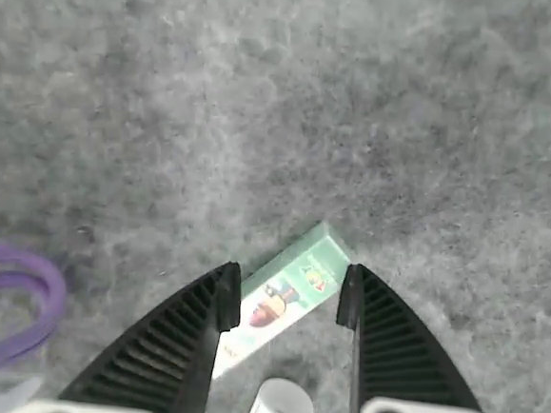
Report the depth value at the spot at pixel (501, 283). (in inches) It's roughly 5.4 in from the lens.
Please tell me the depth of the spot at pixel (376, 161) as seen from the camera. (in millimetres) Around 130 mm.
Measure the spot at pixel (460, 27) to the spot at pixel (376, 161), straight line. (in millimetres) It comes to 43 mm.
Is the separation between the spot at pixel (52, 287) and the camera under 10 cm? No.
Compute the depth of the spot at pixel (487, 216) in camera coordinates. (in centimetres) Approximately 13.1 cm.
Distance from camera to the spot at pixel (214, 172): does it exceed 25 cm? No.
